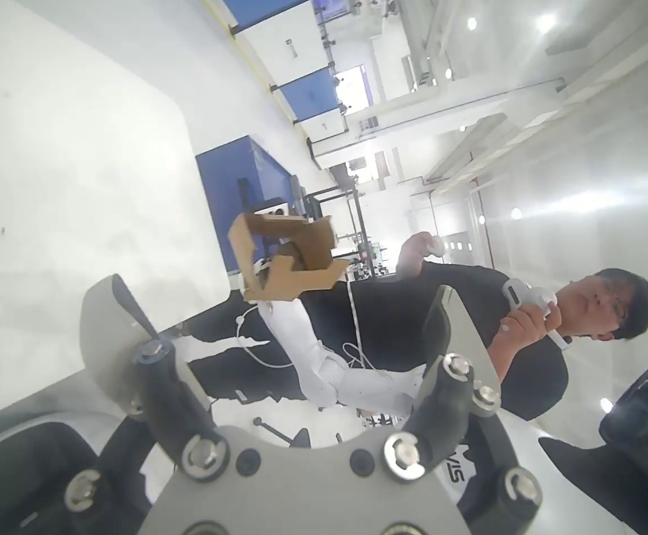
### From this vantage point, how far off is point (279, 115)?
(A) 97 cm
(B) 280 cm
(C) 164 cm
(D) 476 cm
D

### Can you see whether point (59, 109) or point (322, 168) is farther from the camera?
(A) point (59, 109)
(B) point (322, 168)
B

### What depth would a depth sensor at the camera report for point (508, 225)?
(A) 1505 cm
(B) 393 cm
(C) 615 cm
(D) 962 cm
C

### How far away from the viewer does point (234, 122) sit?
(A) 799 cm
(B) 284 cm
(C) 566 cm
(D) 401 cm
B

### Check whether the distance from the camera to point (349, 5) exceeds 800 cm.
(A) No
(B) Yes
A

### Estimate how far point (508, 225) lies from point (190, 298) in the physical scene.
(A) 1122 cm
(B) 717 cm
B

### At what distance from the camera does point (190, 298) appear?
(A) 62 cm
(B) 114 cm
(C) 207 cm
A

